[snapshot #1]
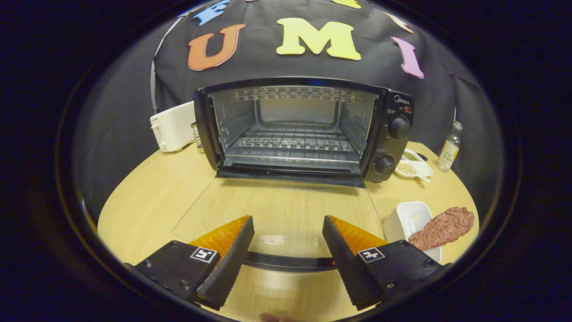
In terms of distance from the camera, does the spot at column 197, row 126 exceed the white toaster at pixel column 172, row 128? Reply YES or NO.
NO.

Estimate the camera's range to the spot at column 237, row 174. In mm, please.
250

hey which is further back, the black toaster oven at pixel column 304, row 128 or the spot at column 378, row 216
black toaster oven at pixel column 304, row 128

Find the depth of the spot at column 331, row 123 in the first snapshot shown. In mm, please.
407

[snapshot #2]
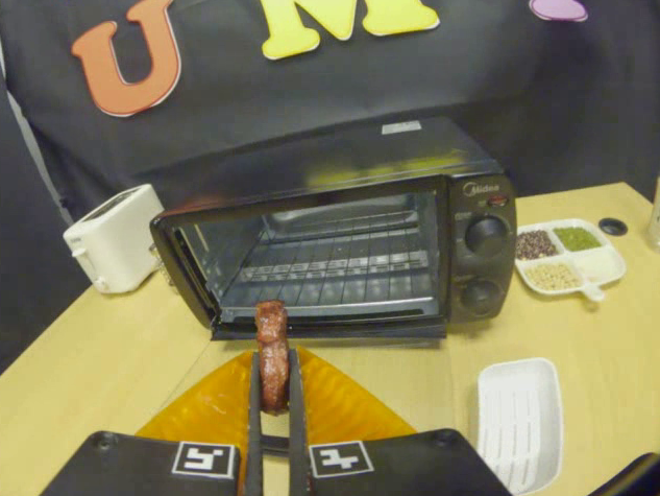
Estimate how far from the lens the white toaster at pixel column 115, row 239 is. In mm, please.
508

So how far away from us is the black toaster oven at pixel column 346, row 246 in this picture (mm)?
473

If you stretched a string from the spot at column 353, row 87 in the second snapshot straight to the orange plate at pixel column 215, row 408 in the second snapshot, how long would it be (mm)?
631

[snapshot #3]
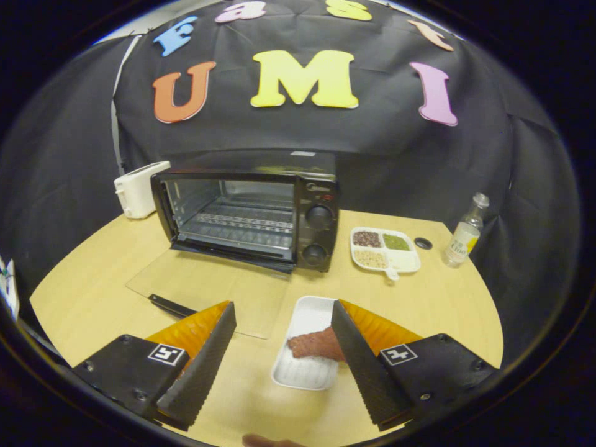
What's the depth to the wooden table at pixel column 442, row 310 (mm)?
252

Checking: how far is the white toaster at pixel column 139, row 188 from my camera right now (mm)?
474

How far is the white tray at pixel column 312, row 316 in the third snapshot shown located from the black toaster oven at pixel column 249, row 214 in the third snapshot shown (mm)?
330

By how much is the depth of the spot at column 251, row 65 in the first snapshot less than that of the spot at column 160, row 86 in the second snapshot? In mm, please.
138

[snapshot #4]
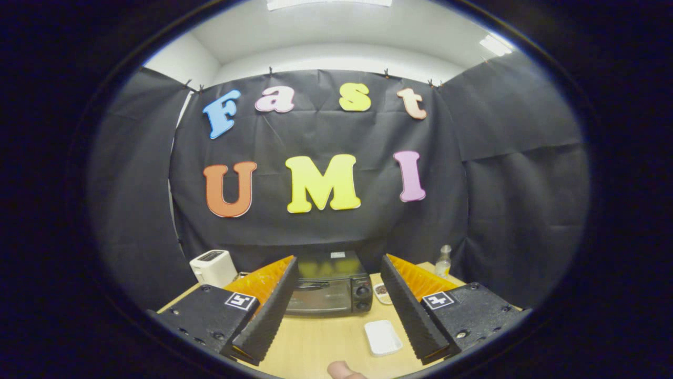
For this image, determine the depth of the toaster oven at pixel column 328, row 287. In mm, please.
366

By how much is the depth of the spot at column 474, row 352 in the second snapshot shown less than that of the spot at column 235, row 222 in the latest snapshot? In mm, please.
398

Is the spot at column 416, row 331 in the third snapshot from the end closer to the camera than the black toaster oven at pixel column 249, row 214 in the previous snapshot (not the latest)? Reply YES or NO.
YES.

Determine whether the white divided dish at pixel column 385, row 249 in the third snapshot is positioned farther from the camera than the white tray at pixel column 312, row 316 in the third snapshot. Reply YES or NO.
YES.

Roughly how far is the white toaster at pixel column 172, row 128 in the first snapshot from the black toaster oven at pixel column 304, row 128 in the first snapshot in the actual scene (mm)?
429

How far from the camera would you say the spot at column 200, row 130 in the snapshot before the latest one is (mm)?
609

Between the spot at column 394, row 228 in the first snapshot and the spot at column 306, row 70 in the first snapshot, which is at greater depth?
spot at column 306, row 70 in the first snapshot

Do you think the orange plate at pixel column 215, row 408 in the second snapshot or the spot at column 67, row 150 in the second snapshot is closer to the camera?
orange plate at pixel column 215, row 408 in the second snapshot

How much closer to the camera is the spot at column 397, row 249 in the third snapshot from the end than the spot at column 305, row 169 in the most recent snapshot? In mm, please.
378

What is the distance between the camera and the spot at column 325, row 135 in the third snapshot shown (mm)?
587

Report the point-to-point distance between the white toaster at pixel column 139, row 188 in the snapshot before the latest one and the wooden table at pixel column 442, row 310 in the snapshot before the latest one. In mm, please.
853

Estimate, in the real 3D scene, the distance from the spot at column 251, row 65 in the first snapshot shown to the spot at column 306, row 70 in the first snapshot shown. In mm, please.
232

